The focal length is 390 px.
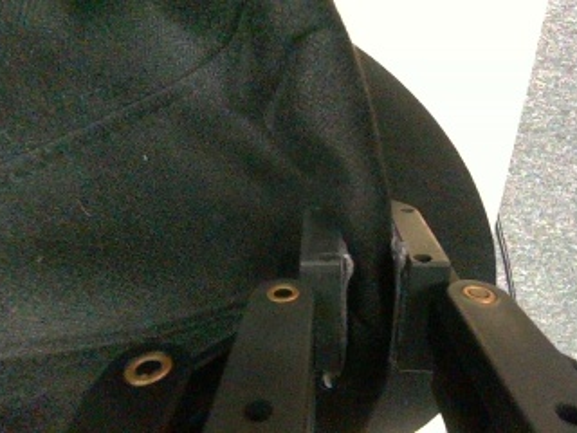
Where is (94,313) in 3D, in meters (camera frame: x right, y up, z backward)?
(-0.069, -0.035, -0.146)

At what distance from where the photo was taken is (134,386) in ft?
0.183

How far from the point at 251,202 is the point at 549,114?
0.923 m

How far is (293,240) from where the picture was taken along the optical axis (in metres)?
0.148

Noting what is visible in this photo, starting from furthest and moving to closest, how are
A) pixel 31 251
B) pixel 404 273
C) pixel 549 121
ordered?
pixel 549 121 → pixel 31 251 → pixel 404 273

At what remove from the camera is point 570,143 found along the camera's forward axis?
2.721 ft

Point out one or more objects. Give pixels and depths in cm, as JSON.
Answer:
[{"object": "black cap", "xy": [145, 154], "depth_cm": 14.9}]

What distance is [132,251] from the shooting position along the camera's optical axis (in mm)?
148

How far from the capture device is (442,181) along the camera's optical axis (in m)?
0.149

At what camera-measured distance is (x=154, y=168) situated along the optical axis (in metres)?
0.149

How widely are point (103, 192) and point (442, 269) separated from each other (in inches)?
4.83

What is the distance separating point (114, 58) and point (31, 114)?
36mm

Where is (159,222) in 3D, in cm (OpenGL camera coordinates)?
(-4.7, -0.2, -15.0)

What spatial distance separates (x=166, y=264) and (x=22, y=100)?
0.257ft

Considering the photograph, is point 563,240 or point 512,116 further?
point 563,240

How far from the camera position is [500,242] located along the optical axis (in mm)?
849

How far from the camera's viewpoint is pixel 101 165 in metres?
0.148

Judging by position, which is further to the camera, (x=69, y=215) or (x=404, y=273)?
(x=69, y=215)
